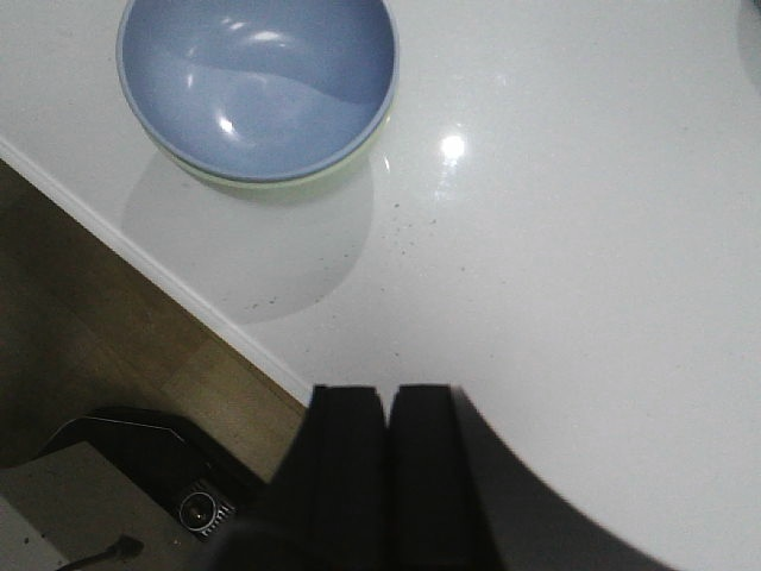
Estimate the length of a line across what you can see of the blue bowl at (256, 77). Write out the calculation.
True size ~ 12.5 cm
Edge pixels: (124, 92), (391, 92)
Apparent size = 391 - 124 = 267 px
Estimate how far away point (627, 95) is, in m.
0.372
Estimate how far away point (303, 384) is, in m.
0.302
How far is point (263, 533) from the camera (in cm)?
7.3
